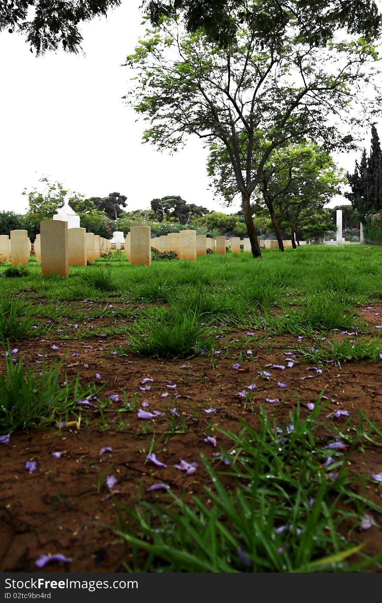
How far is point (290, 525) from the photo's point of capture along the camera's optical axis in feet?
2.86

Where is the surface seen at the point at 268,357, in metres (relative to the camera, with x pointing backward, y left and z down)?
(-2.37, -0.53, 0.38)

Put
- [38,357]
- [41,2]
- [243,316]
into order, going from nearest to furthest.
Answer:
1. [38,357]
2. [243,316]
3. [41,2]

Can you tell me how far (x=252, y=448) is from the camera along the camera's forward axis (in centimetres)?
124

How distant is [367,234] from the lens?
3022 cm

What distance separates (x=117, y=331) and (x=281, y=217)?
2541cm

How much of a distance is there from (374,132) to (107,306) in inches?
1603

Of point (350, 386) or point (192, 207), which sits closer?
point (350, 386)

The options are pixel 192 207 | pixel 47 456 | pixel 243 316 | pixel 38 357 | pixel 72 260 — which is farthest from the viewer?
pixel 192 207

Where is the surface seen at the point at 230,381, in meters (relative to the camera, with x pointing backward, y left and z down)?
(-1.97, -0.22, 0.45)

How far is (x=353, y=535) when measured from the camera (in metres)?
0.89

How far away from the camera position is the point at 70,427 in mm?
1436

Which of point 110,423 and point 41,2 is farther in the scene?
point 41,2

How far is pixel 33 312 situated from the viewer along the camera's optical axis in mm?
3537

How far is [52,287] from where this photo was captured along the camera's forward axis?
5.54 m

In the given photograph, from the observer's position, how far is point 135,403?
1.65m

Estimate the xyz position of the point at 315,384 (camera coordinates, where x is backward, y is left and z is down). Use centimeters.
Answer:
(-188, -67, 45)

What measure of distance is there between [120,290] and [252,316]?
92.1 inches

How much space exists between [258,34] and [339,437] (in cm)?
612

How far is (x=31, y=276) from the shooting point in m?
6.94

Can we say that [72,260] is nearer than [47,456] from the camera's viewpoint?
No

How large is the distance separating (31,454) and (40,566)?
494 mm

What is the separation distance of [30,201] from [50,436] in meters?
34.1
